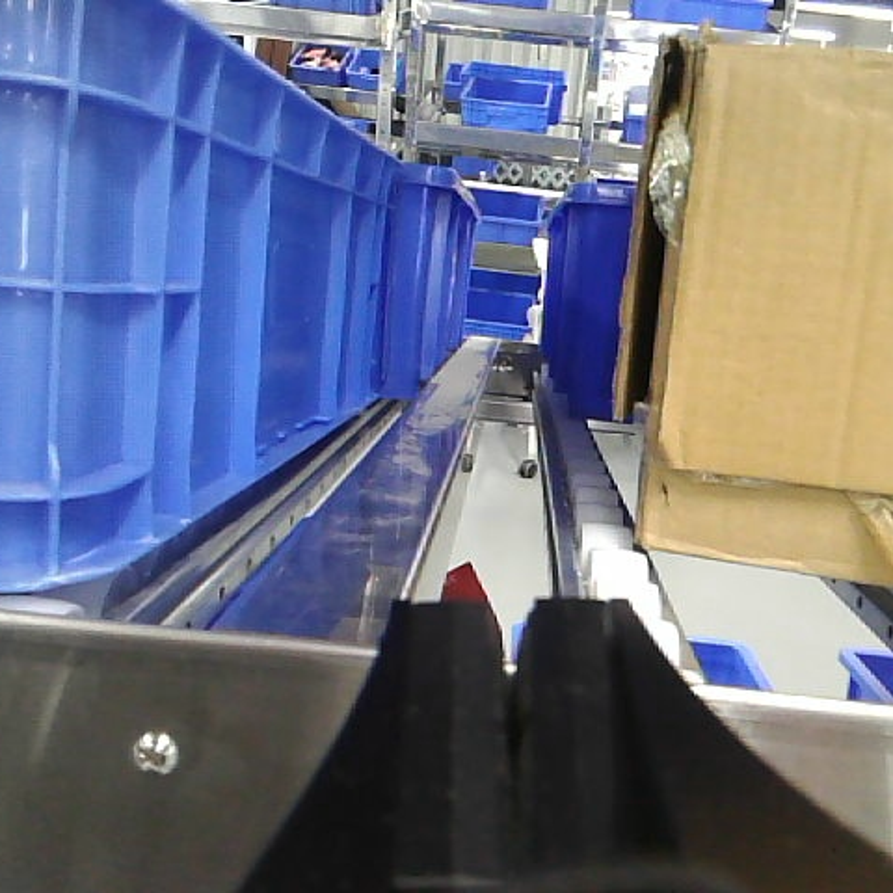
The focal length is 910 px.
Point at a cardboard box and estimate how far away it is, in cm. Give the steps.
Position in the image: (869, 317)
Edge pixels: (854, 577), (887, 55)
Span in the image = sqrt((887 - 854)**2 + (577 - 55)**2) = 523 px
Actual span ~ 18.9 cm
Distance = focal length * actual span / span in the image = 910 * 18.9 / 523 = 32.9 cm
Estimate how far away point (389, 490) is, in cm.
35.7
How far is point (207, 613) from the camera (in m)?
0.30
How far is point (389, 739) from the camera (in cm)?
8.4
